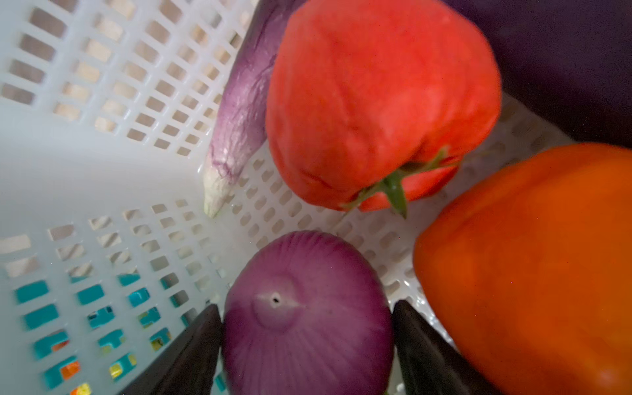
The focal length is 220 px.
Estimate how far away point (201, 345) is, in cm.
7.6
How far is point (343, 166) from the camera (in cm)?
6.4
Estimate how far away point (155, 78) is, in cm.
11.2
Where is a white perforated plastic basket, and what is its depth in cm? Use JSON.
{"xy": [102, 85], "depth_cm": 10.2}
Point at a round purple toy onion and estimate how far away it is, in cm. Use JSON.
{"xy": [307, 337], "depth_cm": 7.2}
